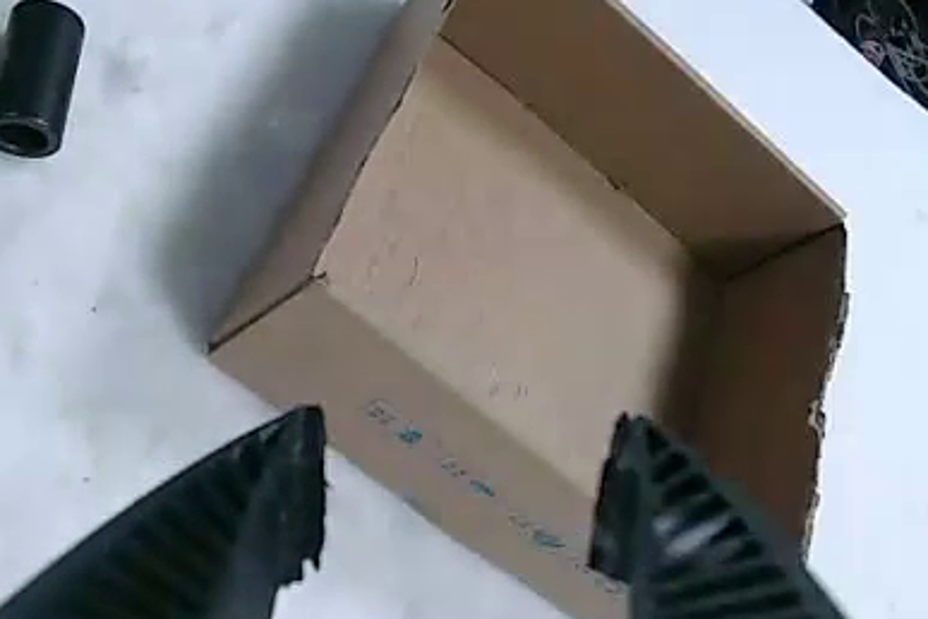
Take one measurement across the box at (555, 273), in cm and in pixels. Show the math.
Actual span ≈ 14.5 cm
Opposite edges: (345, 121), (818, 464)
Apparent span = sqrt((818 - 345)^2 + (464 - 121)^2) = 584 px
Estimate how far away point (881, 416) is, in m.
0.38
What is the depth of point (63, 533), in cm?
21.6
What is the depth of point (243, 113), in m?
0.28
